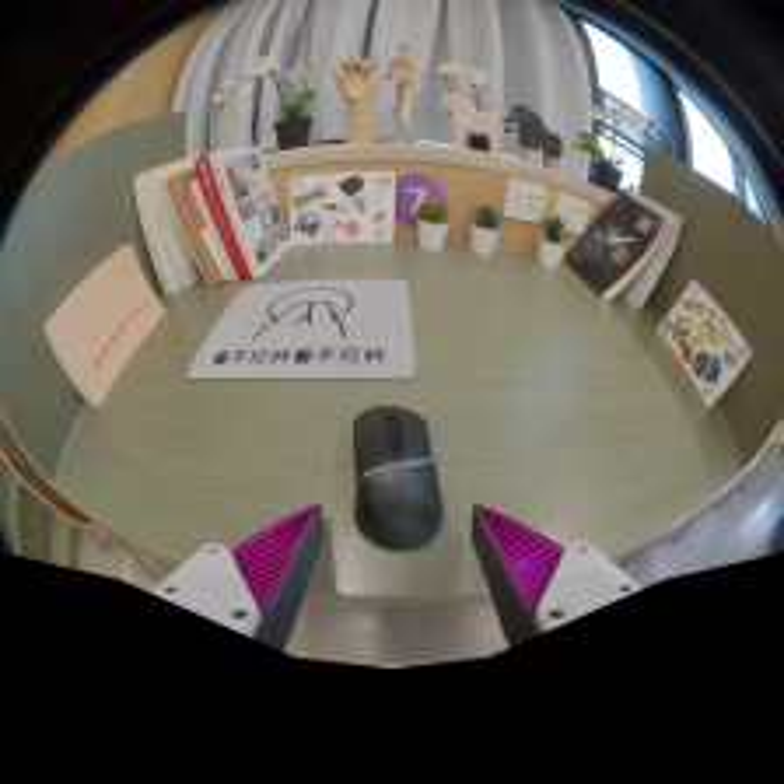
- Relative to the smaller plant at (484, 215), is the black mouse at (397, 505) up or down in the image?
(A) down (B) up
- A
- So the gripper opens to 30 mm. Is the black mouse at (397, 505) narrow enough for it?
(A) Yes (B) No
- B
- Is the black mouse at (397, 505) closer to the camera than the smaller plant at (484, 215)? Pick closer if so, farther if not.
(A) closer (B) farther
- A
